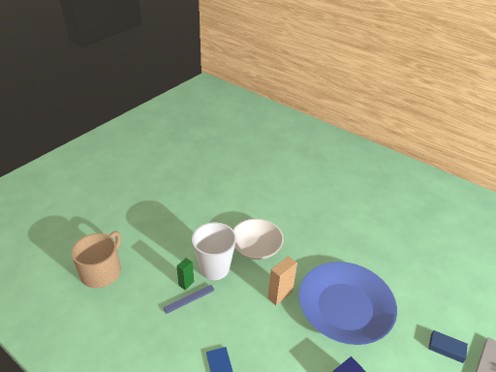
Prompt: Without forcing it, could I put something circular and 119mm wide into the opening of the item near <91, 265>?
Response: no

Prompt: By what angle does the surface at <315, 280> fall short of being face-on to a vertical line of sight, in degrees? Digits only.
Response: 29

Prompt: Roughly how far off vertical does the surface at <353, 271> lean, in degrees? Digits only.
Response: 60

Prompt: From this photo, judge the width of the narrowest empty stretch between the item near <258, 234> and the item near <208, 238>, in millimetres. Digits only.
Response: 14

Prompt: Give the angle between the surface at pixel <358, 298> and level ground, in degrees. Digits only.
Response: 0

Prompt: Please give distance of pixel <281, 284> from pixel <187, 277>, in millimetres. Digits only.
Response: 169

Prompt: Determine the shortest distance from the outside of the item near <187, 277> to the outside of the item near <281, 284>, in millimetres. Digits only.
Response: 139

